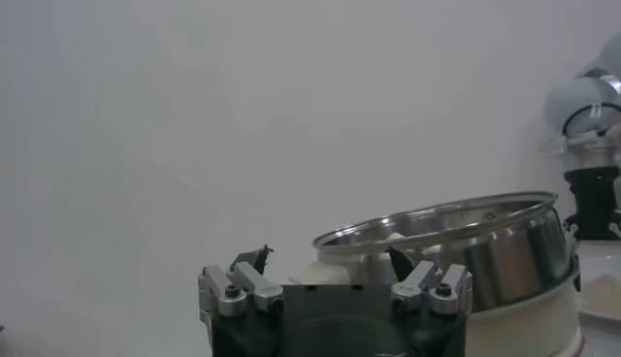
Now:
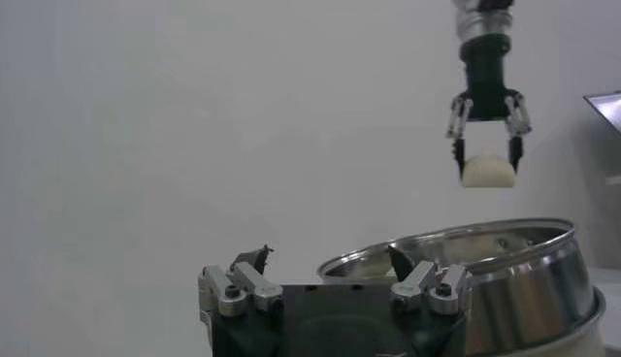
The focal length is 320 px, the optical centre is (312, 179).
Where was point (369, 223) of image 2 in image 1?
[363, 203]
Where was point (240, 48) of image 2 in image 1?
[234, 28]
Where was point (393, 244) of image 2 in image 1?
[386, 220]
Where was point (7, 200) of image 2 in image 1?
[5, 181]
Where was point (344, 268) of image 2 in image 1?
[339, 240]
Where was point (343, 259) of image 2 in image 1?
[338, 233]
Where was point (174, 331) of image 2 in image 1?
[174, 307]
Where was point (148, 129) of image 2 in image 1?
[144, 111]
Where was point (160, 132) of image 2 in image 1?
[156, 113]
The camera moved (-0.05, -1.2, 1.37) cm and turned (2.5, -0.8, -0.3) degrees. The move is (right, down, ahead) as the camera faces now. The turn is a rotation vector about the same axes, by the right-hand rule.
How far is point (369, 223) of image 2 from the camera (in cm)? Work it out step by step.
Match in image 1: (363, 203)
Lens distortion: small
Corrected for the turn = (363, 203) rotated by (-2.5, 0.8, 0.3) degrees = (368, 217)
Disparity in y = 217 − 223 = -6 px, too small to triangulate
Depth ≈ 75.1 cm
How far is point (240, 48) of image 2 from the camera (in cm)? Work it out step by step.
Match in image 1: (234, 28)
Lens distortion: small
Corrected for the turn = (234, 28) rotated by (-2.5, 0.8, 0.3) degrees = (241, 45)
Disparity in y = 45 − 48 = -3 px, too small to triangulate
Depth ≈ 72.6 cm
